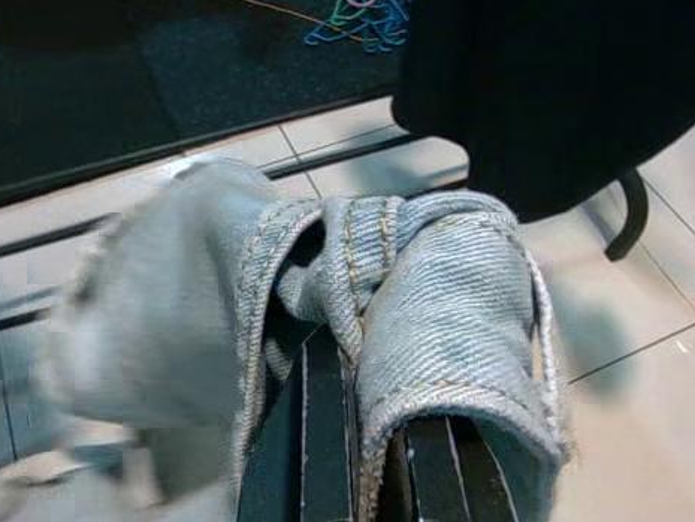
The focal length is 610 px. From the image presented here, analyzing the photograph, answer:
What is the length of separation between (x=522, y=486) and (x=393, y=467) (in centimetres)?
2.5

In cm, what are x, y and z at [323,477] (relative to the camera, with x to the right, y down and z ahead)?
(-0.3, 2.4, 6.8)

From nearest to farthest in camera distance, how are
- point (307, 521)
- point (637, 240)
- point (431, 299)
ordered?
point (307, 521), point (431, 299), point (637, 240)

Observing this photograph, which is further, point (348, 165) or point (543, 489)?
point (348, 165)

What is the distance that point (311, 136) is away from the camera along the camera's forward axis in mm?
1098

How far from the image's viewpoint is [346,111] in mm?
1139

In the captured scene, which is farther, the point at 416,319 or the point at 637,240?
the point at 637,240

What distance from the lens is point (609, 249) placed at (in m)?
1.030

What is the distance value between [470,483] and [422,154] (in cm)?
105.6

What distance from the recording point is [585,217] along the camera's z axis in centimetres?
106.6

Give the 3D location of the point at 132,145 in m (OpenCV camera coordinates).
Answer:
(-0.375, -0.201, 1.046)

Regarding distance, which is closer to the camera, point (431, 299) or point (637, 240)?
point (431, 299)

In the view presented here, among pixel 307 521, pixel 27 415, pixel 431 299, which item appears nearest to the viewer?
pixel 307 521

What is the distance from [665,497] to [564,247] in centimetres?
39.6

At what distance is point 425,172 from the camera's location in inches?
42.30

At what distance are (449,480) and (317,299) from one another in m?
0.041

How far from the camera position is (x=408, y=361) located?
76 millimetres

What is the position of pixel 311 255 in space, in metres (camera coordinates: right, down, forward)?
(-0.007, -0.001, 0.112)

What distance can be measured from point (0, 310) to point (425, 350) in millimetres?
956

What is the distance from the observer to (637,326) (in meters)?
0.958

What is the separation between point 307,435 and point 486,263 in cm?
3.8

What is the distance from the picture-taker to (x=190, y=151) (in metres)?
1.047

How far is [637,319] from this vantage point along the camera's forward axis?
37.98 inches
